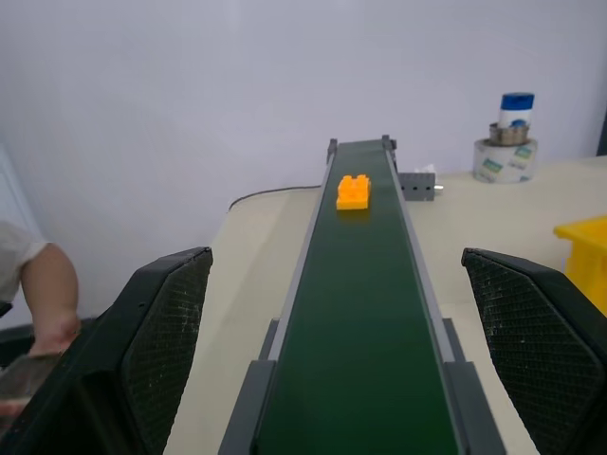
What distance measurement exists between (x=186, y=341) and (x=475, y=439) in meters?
0.111

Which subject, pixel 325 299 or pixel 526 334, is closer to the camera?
pixel 526 334

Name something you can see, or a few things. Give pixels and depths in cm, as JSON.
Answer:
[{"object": "block", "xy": [353, 191], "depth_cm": 36.5}]

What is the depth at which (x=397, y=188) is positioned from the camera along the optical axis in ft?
1.337

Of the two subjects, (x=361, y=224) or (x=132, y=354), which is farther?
(x=361, y=224)

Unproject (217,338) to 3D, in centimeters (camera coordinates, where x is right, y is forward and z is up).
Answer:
(-7.7, 33.6, -9.8)

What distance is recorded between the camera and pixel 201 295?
9.6 cm

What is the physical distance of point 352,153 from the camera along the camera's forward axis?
615mm

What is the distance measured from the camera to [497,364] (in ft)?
0.283

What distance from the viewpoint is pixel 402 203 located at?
0.361 metres

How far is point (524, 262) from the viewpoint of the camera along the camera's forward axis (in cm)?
8.5

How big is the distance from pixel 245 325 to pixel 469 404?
236mm

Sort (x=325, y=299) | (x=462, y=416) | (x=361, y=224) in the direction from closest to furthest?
1. (x=462, y=416)
2. (x=325, y=299)
3. (x=361, y=224)

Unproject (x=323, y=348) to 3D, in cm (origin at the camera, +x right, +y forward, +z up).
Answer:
(1.0, 17.9, -5.7)

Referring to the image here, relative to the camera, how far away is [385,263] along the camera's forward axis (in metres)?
0.260

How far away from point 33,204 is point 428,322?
120.5cm

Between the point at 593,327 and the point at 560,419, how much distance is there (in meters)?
0.017

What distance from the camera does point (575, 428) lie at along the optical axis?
0.061 meters
